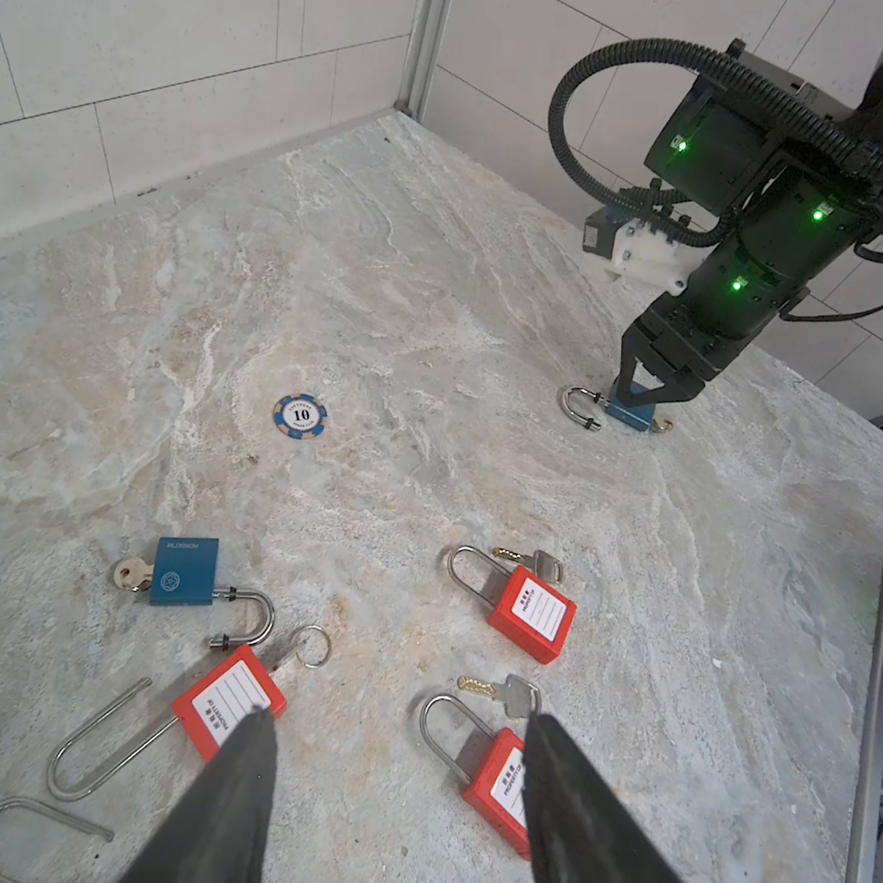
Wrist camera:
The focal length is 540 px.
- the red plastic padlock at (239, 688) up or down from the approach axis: Down
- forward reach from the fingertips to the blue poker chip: 318 mm
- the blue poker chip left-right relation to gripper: Left
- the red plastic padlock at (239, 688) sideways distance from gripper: Left by 80 mm
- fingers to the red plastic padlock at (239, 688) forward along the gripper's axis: 136 mm
